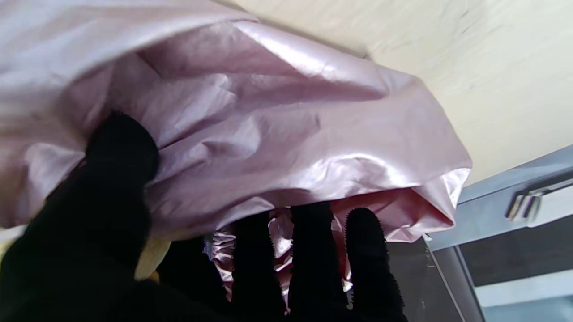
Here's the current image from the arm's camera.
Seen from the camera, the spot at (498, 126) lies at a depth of twenty-three centimetres.
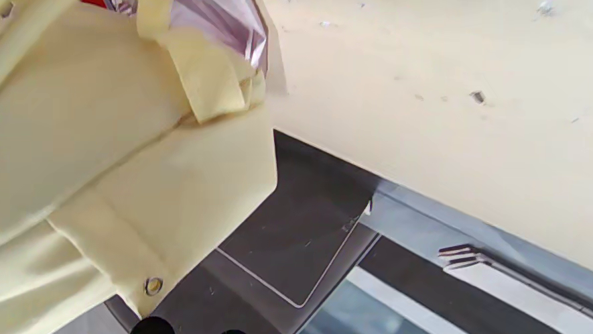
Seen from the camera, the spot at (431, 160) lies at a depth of forty-eight centimetres.
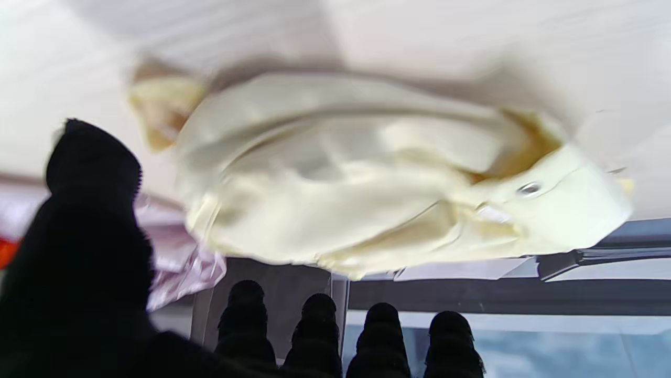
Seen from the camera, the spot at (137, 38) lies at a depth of fourteen centimetres.
